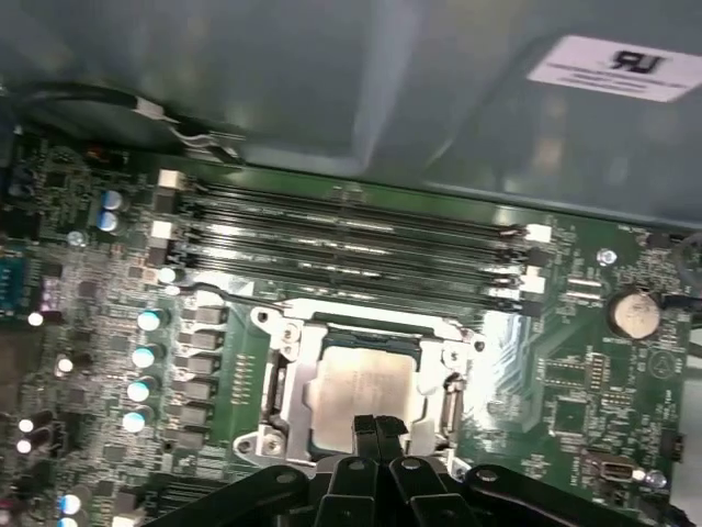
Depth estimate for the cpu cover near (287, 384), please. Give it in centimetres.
18.0 centimetres.

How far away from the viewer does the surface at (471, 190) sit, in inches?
7.2 inches.

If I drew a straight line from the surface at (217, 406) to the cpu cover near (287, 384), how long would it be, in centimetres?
3.2 centimetres.

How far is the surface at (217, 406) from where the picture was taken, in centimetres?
18.4 centimetres.

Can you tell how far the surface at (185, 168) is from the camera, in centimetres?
18.5 centimetres.

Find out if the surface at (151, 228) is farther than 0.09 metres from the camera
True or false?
True.

